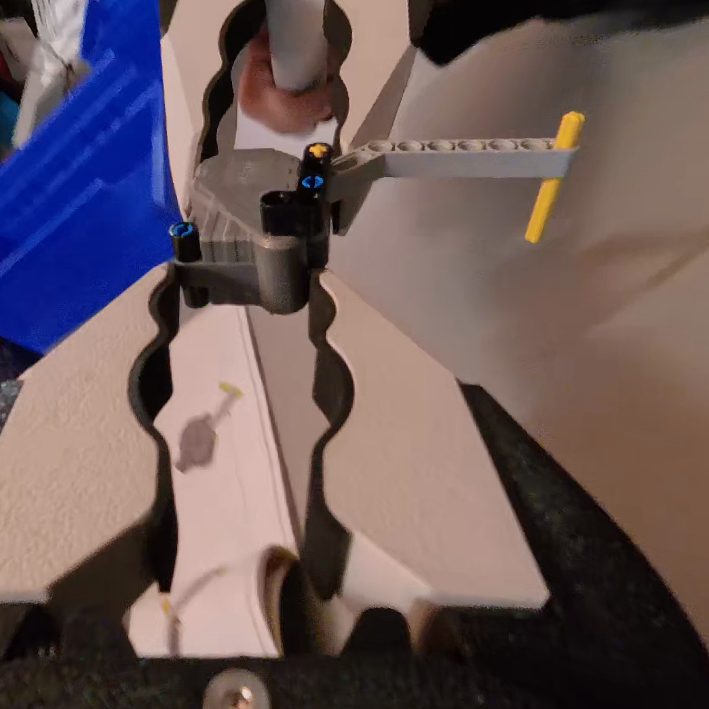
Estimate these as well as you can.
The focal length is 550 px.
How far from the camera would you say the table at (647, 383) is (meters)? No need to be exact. 0.24 m
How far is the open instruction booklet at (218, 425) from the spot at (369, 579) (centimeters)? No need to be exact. 29 cm
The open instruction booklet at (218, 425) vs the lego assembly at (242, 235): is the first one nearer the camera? no
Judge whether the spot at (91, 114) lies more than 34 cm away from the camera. yes
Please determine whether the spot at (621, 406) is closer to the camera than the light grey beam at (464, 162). no
